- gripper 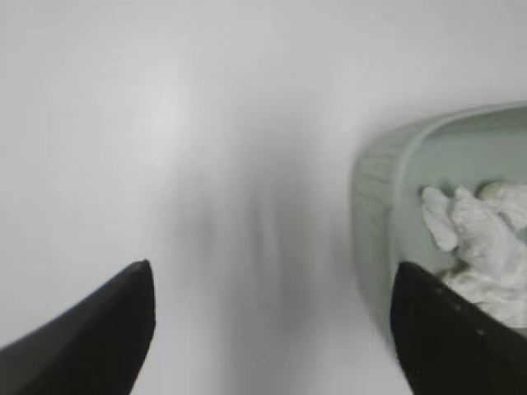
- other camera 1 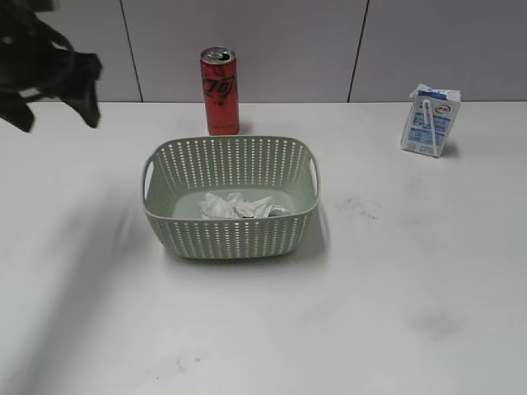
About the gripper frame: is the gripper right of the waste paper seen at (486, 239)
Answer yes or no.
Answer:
no
